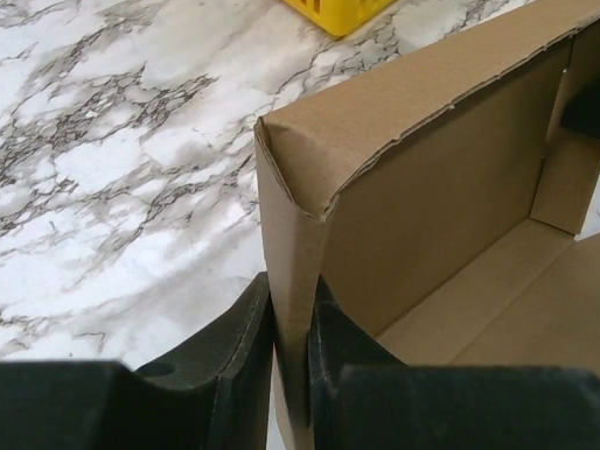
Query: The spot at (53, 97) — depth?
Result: 33 cm
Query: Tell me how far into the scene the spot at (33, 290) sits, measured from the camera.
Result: 27 cm
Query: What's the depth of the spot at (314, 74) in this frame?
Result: 34 cm
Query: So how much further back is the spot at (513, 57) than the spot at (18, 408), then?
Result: 8 cm
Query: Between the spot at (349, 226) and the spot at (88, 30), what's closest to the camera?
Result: the spot at (349, 226)
